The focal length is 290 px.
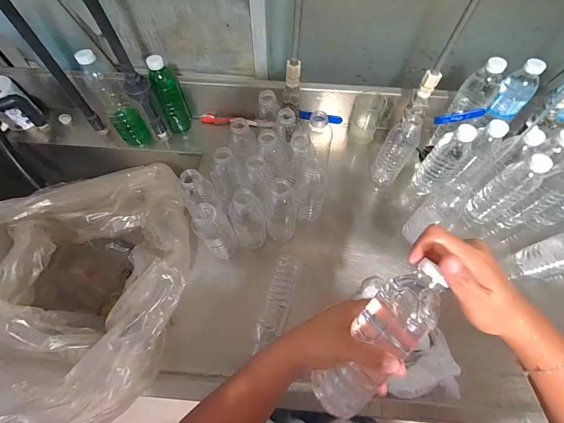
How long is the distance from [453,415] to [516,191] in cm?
38.6

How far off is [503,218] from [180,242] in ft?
2.070

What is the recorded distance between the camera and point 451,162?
55.2 cm

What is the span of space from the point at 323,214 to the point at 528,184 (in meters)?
0.353

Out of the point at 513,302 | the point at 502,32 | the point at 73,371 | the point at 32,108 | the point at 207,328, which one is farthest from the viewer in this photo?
the point at 32,108

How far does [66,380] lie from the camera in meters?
0.439

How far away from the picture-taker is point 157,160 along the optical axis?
68.8 cm

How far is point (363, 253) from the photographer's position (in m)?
0.570

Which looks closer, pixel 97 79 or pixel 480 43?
pixel 97 79

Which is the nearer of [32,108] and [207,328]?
[207,328]

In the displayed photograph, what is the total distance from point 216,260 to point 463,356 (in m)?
0.452

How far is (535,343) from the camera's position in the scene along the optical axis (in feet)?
0.824

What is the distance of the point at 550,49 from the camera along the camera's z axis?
25.36 inches

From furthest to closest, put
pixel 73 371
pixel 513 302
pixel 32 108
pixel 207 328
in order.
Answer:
pixel 32 108 → pixel 207 328 → pixel 73 371 → pixel 513 302

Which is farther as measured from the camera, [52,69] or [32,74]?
[32,74]

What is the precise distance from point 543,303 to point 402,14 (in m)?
0.691

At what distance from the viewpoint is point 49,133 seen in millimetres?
747

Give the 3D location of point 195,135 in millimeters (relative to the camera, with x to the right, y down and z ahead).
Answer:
(-226, -200, 757)

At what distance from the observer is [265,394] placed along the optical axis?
1.012 ft

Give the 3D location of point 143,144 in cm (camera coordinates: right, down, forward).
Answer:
(-34.3, -16.7, 71.4)

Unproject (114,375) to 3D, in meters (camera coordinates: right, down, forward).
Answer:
(-0.252, 0.248, 0.435)

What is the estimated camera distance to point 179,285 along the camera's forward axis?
1.467 ft
